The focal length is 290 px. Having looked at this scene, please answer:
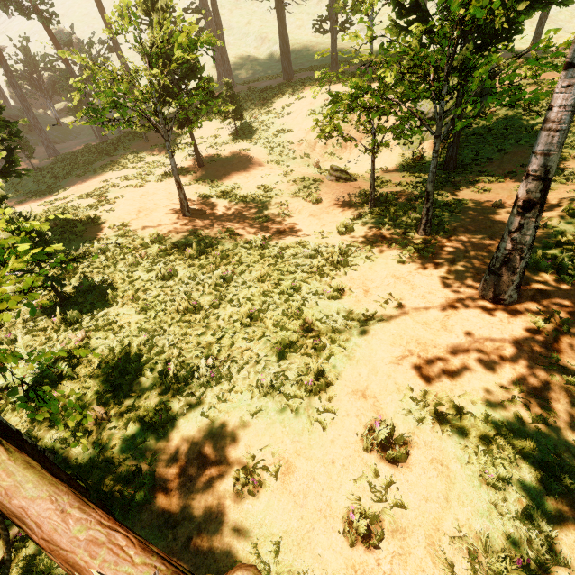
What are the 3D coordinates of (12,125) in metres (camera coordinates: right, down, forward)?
(-10.16, -5.97, 10.62)

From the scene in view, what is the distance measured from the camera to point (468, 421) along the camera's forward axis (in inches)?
200

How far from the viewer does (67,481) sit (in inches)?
142

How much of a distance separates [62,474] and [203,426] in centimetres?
211

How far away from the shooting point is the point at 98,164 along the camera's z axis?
75.7 feet

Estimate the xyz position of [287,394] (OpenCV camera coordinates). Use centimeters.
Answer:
(-1, 204, 552)

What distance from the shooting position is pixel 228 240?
11958 millimetres

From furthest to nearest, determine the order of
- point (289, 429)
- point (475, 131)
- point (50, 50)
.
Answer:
point (50, 50), point (475, 131), point (289, 429)

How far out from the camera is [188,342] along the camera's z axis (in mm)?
6948

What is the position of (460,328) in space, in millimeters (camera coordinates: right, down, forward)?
(3953, 937, 6616)

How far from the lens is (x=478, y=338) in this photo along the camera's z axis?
637 centimetres

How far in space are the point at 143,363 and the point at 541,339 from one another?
28.5 feet

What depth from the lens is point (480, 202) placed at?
11.9 meters

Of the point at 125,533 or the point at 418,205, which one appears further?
the point at 418,205

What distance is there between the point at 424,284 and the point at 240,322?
17.0 ft

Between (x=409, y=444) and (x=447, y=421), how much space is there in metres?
0.87

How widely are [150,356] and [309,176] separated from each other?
13131 millimetres

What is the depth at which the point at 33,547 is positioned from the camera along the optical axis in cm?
414

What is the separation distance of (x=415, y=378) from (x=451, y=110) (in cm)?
1884

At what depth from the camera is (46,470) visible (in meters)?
1.63

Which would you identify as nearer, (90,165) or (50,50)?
(90,165)

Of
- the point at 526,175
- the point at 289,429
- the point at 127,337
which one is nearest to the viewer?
the point at 289,429

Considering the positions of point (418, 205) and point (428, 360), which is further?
point (418, 205)
